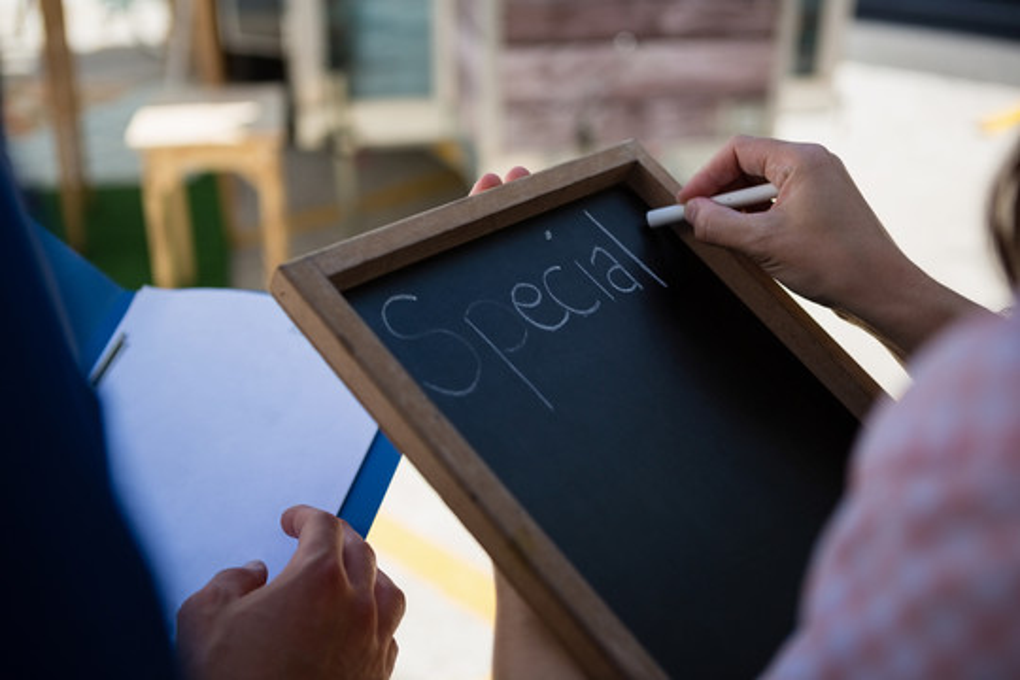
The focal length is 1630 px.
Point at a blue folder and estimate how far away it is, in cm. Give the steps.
Location: (104, 318)
Endpoints: (36, 231), (384, 495)
Size in pixels = √((384 - 36)² + (495 - 231)²) = 437 px
Physical size ≈ 26.7 cm
Distance from the camera = focal length · physical size / size in pixels = 1630 · 26.7 / 437 = 99.6 cm
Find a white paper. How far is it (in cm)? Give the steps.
Location: (221, 431)
Endpoints: (214, 291), (233, 563)
Size in pixels = √((233 - 214)² + (563 - 291)²) = 273 px
Physical size ≈ 16.5 cm
Distance from the camera = focal length · physical size / size in pixels = 1630 · 16.5 / 273 = 98.5 cm
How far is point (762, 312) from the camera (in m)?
0.939
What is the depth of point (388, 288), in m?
0.852
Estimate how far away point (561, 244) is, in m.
0.932
